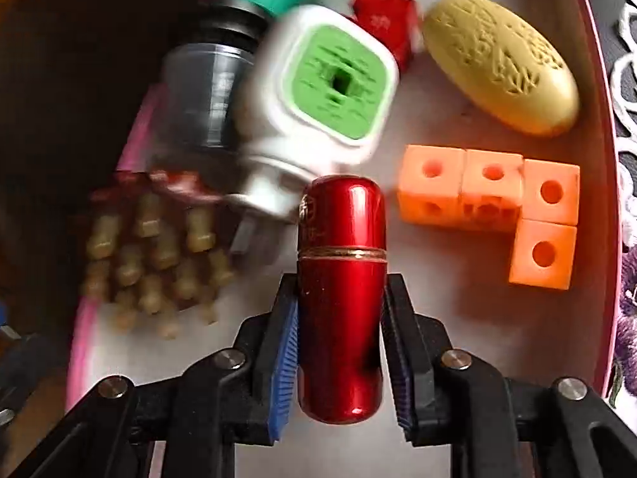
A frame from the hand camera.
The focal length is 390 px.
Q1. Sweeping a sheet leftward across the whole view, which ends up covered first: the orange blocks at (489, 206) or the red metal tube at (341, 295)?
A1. the orange blocks

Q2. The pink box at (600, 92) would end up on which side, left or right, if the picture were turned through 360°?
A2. right

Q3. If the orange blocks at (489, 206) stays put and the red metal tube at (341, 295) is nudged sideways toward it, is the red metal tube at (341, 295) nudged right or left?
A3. right

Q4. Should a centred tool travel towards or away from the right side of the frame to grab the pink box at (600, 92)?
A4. towards

